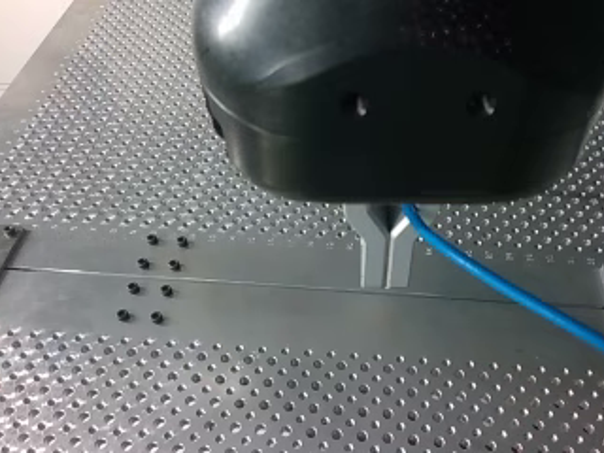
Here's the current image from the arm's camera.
What depth does the camera see the surface at <74, 23> at? Reply in plain English. 878 mm from the camera.
Give me the depth of the surface at <570, 419>. Reply in plain English. I'd estimate 443 mm.
Is the separation between the surface at <267, 314> and the camera under 1000 mm? Yes
farther from camera: the surface at <187, 76> than the surface at <455, 425>? Yes
is the camera less than 310 mm away from the surface at <380, 325> No
